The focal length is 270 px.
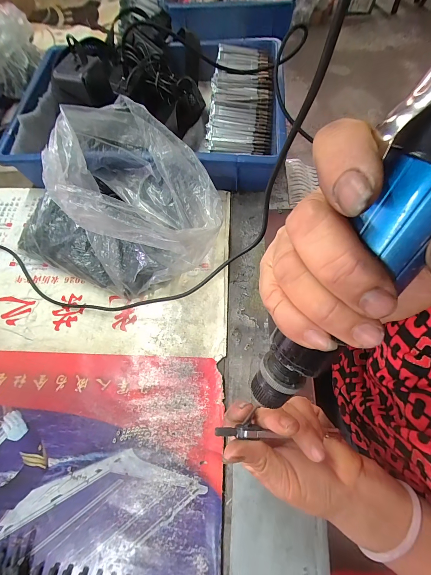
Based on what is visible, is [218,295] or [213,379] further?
[218,295]

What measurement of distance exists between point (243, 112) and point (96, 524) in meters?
0.565

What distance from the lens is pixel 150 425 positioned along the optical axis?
1.047 ft

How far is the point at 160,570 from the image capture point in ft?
0.880

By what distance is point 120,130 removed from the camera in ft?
1.168

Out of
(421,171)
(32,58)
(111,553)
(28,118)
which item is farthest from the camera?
(32,58)

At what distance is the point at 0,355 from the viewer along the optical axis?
359mm

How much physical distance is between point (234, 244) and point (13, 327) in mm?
333

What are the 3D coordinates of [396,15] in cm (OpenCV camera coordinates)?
(127.2, -191.1, 189.8)

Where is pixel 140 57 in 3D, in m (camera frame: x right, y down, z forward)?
(-0.121, -0.369, 0.433)

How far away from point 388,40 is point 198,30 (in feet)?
5.689

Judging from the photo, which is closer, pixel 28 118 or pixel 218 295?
pixel 218 295

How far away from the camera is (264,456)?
0.196 metres

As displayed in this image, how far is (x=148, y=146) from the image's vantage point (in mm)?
353

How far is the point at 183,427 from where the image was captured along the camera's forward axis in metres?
0.316

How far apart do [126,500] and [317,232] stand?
34.2 centimetres

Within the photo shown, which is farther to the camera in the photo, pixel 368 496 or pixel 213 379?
pixel 213 379

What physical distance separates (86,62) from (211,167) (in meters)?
0.218

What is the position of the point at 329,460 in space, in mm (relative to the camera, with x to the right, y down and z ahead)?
(90, 137, 214)

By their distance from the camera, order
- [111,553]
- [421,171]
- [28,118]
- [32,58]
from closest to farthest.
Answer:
[421,171] < [111,553] < [28,118] < [32,58]

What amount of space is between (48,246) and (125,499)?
32.5 cm

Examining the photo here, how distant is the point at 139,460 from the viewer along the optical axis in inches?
12.03

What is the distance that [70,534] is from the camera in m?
0.284
